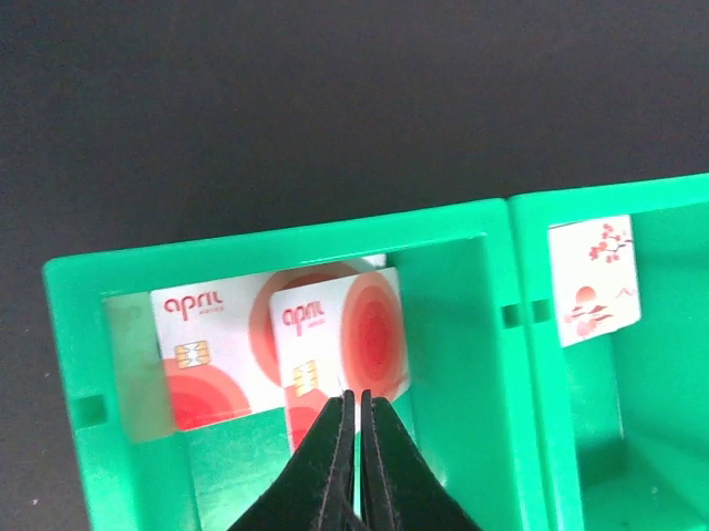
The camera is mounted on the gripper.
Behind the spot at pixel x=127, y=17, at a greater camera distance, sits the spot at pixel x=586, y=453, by 60 mm.
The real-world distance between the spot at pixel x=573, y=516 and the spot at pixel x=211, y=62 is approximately 212 mm.
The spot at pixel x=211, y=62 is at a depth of 180 mm.
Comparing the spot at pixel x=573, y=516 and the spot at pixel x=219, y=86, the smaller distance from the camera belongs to the spot at pixel x=573, y=516.
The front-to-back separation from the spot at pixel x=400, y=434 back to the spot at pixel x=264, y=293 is 94 mm.
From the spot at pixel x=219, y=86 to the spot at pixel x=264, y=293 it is 89 mm.
